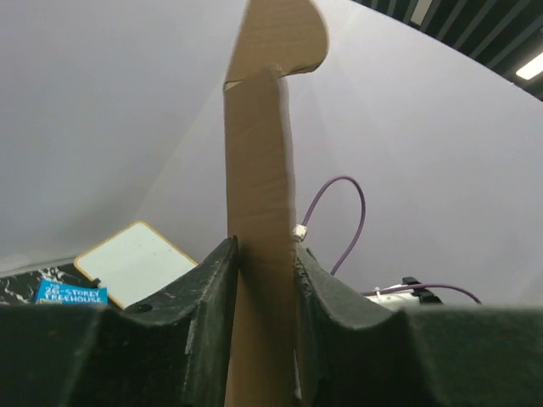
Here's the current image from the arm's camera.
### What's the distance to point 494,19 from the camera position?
208.6 centimeters

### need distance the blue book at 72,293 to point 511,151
102.7 centimeters

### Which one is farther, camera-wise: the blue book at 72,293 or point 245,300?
The blue book at 72,293

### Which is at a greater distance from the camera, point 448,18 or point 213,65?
Point 448,18

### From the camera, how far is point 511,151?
77.4 centimeters

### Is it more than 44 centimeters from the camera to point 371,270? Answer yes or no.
Yes

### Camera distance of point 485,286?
79.7 centimeters

